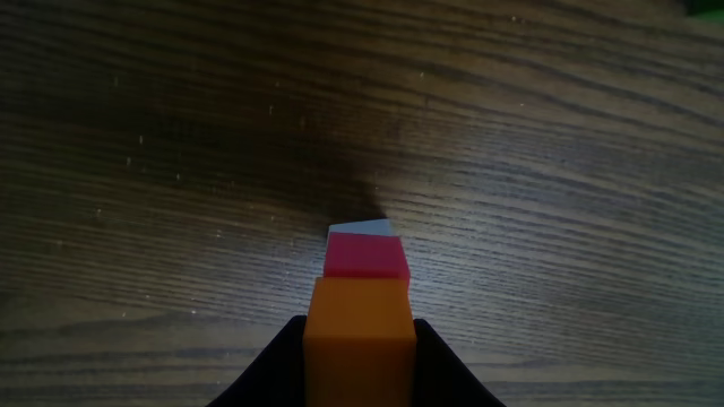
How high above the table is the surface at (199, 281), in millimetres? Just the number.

0

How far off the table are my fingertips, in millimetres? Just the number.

67

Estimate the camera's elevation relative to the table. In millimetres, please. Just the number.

149

